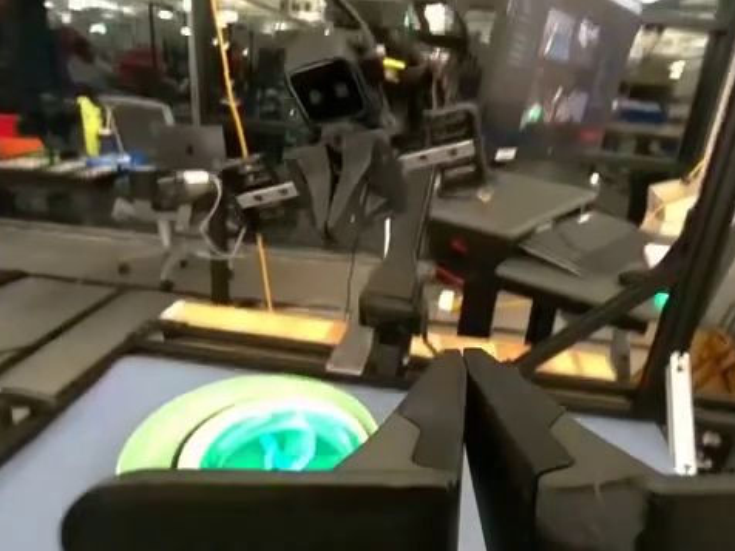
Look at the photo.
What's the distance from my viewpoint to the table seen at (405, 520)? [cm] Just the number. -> 3.5
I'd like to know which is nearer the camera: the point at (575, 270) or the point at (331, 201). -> point at (331, 201)
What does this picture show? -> It shows a close view of a dark gripper above a pale work surface holding a round green item, with robotic equipment and a cluttered workspace behind.
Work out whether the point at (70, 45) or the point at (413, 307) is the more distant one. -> point at (70, 45)
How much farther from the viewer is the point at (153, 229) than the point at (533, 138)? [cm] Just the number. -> 252.6
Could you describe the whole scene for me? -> A dark gripper reaches in from the bottom of the view over a pale work surface, where a round green and white item with a bright green inside sits. Behind it are a dark frame and a robot arm with a boxy, screen-like part at the top. The blurry background has glass panels, an office-style chair, desks and assorted equipment.
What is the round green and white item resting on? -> It is resting on the pale, bluish-grey surface in front of the gripper.
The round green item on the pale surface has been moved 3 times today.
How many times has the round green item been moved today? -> It has been moved 3 times today.
